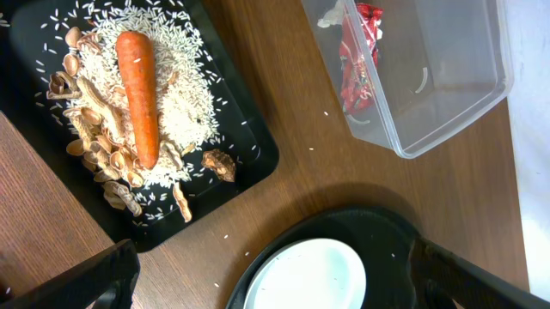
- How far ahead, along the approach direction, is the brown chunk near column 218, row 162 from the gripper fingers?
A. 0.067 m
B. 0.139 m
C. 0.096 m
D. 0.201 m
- D.
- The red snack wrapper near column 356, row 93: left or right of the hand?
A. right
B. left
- A.
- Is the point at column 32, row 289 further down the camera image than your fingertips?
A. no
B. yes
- B.
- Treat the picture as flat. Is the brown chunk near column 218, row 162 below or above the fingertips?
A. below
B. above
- B.
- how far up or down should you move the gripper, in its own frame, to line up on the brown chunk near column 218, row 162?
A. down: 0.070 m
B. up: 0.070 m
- A.
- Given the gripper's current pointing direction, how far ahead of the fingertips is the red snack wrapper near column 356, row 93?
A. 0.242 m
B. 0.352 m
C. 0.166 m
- A.
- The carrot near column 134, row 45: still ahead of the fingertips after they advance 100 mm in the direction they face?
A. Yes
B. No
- A.
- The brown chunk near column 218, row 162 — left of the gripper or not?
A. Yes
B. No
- A.
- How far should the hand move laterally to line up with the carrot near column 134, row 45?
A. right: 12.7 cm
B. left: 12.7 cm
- B.
